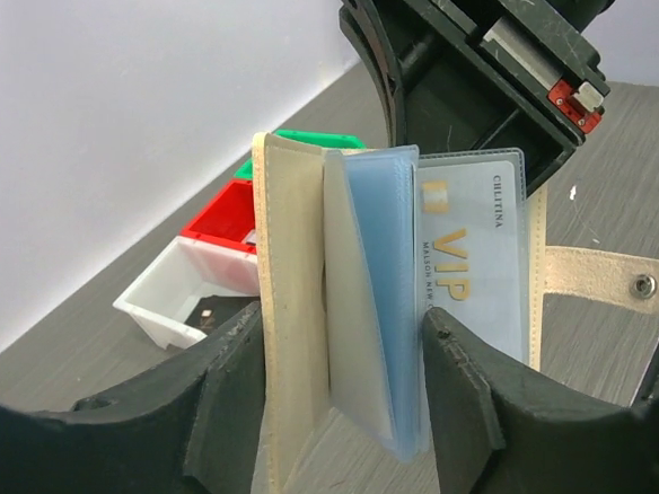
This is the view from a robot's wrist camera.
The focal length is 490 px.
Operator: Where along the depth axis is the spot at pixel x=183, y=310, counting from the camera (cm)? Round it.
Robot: ~64 centimeters
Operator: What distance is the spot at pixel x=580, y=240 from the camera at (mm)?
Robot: ~559 millimeters
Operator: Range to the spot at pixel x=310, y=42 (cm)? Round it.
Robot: ~97 centimeters
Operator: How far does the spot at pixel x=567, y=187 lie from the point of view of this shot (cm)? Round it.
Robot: ~63 centimeters
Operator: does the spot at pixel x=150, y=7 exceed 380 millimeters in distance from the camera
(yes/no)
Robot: yes
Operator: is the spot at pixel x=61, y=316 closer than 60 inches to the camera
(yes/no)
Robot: yes
